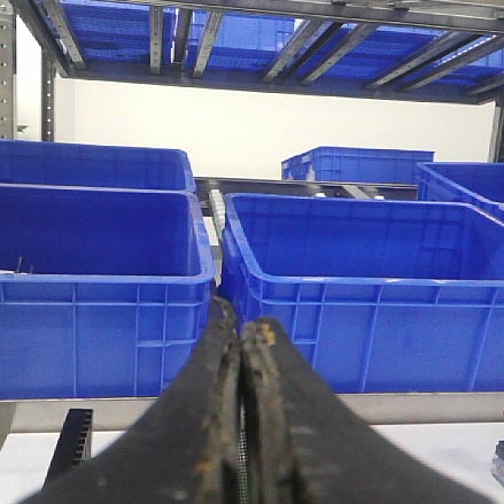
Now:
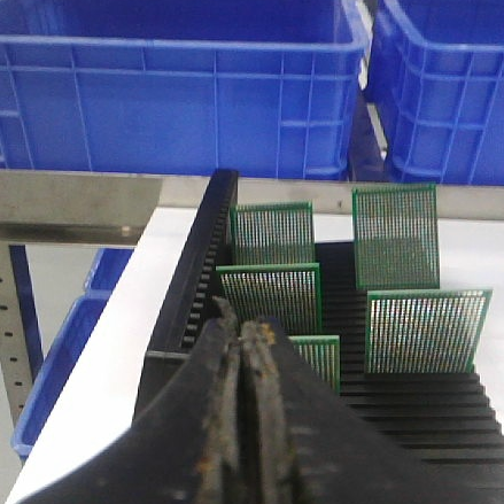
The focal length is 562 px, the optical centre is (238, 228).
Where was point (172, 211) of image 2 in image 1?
[27, 436]
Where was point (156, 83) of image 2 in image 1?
[15, 312]
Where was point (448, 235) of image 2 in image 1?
hidden
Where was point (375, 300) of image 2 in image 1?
out of view
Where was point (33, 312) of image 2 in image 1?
out of view
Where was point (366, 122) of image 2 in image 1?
hidden
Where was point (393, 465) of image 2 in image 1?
on the gripper
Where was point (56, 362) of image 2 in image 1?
out of view
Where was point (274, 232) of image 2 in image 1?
hidden
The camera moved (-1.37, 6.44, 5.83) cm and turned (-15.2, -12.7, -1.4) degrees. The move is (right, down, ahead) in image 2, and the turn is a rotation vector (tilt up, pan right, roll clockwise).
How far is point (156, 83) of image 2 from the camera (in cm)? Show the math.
Match in image 1: (15, 312)
Lens distortion: small
Corrected for the turn = (15, 312) rotated by (15.2, 12.7, 1.4) degrees = (151, 157)
Parallax in y = 157 − 83 = 74 px
Pixels from centre = 157 − 228 = -71 px
Depth = (focal length × move down − pixels from centre × move ahead) ÷ parallax = (562 × 6.44 − (-71) × 5.83) ÷ 74 = (3619.28 − (-413.93)) ÷ 74 = 4033.21 ÷ 74 = 54.5 cm
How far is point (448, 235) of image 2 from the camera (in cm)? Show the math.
Match in image 1: hidden, so can't triangulate
Depth ≈ 56.8 cm
